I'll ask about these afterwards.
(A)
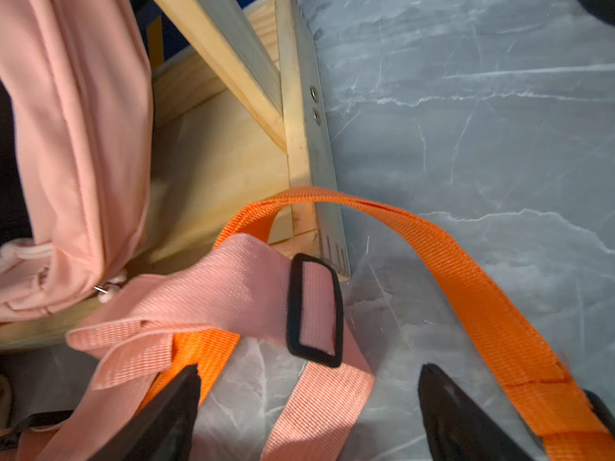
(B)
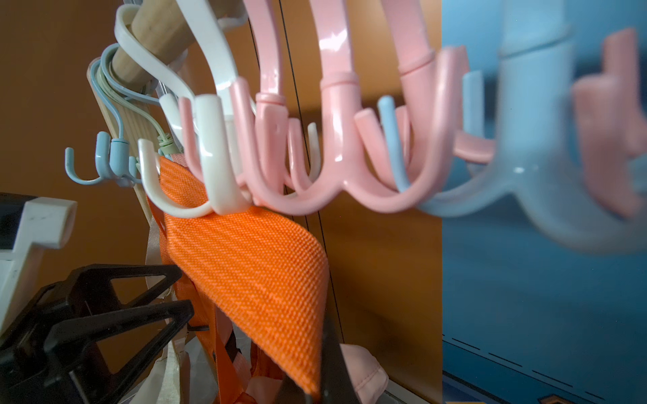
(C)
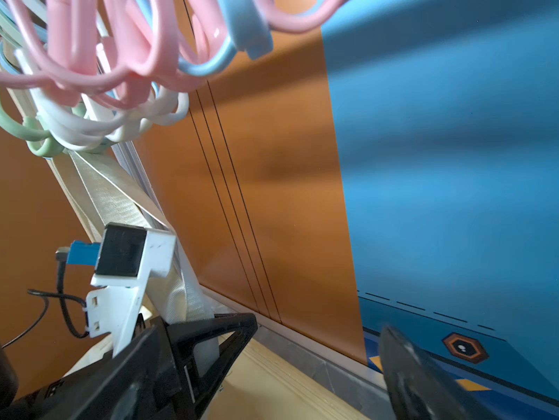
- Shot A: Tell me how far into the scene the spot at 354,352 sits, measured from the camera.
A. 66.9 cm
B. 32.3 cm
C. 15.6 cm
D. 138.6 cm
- C
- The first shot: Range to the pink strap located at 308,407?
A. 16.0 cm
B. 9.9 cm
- A
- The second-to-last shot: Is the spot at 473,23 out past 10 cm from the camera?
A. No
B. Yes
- B
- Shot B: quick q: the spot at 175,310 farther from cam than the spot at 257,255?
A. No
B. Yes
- B
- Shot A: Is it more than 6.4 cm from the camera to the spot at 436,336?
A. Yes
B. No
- A
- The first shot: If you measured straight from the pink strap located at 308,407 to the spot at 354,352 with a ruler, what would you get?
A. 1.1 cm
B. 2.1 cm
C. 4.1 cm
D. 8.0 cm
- C
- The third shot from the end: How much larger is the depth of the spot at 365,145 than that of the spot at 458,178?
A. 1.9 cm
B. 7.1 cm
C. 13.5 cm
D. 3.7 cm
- D
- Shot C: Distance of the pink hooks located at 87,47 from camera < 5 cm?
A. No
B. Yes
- A
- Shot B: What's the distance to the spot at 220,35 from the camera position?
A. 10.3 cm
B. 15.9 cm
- A
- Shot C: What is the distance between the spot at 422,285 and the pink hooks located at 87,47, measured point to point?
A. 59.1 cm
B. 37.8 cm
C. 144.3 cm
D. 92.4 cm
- B
